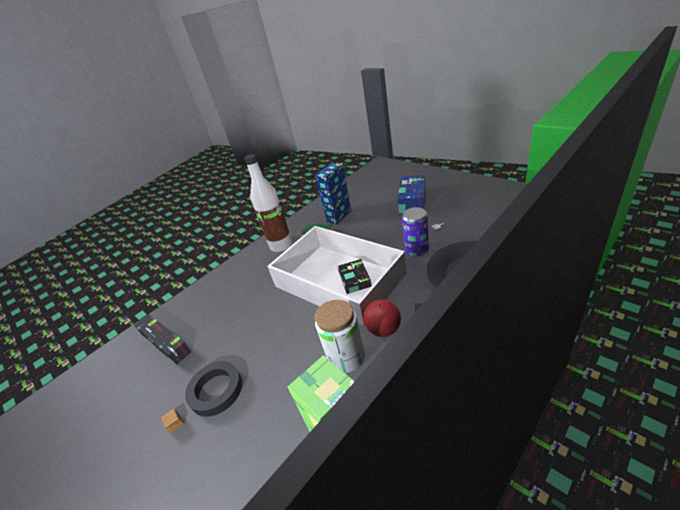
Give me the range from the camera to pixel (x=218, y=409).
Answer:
0.733 m
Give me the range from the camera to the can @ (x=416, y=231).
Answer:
0.948 m
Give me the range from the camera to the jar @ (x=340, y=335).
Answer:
0.681 m
